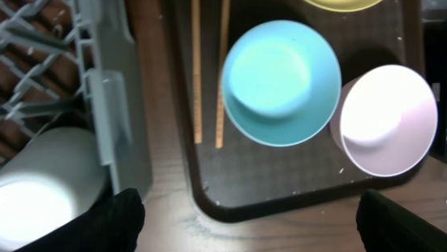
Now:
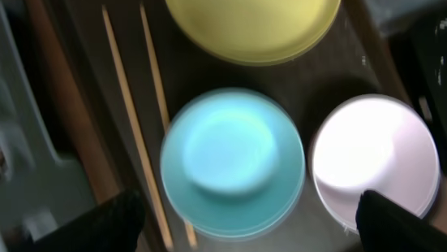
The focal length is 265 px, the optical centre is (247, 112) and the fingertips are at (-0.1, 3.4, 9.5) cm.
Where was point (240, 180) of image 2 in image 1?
[272, 106]
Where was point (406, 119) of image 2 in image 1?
[423, 96]
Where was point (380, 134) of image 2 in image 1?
[394, 105]
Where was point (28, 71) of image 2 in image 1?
out of view
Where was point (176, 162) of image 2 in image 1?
[227, 73]
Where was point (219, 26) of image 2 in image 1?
out of view
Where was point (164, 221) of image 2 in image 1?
[199, 121]
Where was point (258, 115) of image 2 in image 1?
[308, 52]
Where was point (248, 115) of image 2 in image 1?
[300, 50]
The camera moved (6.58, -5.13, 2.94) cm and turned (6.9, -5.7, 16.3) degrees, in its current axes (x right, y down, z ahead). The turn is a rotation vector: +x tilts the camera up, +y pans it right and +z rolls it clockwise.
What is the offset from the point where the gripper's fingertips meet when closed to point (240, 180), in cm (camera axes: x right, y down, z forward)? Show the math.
Same point in image 1: (272, 106)
Lens distortion: small
Corrected for the turn = (272, 106) rotated by (-6.9, 5.7, -16.3) degrees = (301, 127)
Parallax in x = 301 - 240 = 61 px
Pixels from centre = 301 - 247 = 54 px
Depth = (focal length × move right - pixels from centre × move ahead) / parallax = (265 × 6.58 - 54 × 2.94) / 61 = (1743.7 - 158.76) / 61 = 1584.94 / 61 = 26.0 cm
Right of the camera = (x - centre x) × depth / focal length = (240 - 247) × 26.0 / 265 = -0.7 cm
Down from the camera = (y - centre y) × depth / focal length = (180 - 112) × 26.0 / 265 = 6.7 cm
From the fingertips = (right, down, depth) - fingertips = (-0.7, 6.7, 26.0) - (-0.1, 3.4, 9.5) = (-0.6, 3.3, 16.5) cm
Would the fingertips close on that exact spot? no
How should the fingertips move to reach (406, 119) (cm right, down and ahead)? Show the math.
Same point in image 1: (423, 96)
Lens distortion: small
Corrected for the turn = (423, 96) rotated by (-6.9, 5.7, -16.3) degrees = (453, 72)
Parallax in x = 453 - 406 = 47 px
Pixels from centre = 453 - 247 = 206 px
Depth = (focal length × move right - pixels from centre × move ahead) / parallax = (265 × 6.58 - 206 × 2.94) / 47 = (1743.7 - 605.64) / 47 = 1138.06 / 47 = 24.2 cm
Right of the camera ≈ 14.7 cm
Down from the camera ≈ 0.7 cm
From the fingertips = (right, down, depth) - fingertips = (14.7, 0.7, 24.2) - (-0.1, 3.4, 9.5) = (14.8, -2.7, 14.7) cm
Would the fingertips close on that exact spot? no
